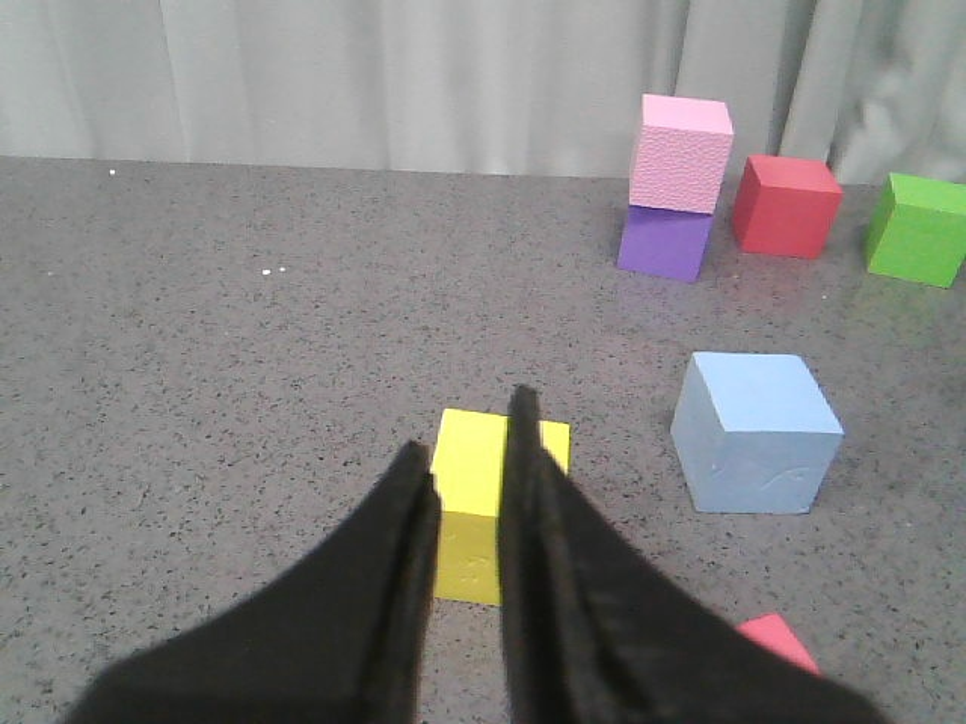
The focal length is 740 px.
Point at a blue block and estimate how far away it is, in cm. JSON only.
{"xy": [756, 430], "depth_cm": 35.2}
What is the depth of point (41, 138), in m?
0.67
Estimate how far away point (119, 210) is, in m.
0.61
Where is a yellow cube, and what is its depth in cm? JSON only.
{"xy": [468, 459], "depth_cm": 32.4}
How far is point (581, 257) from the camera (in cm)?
58.8
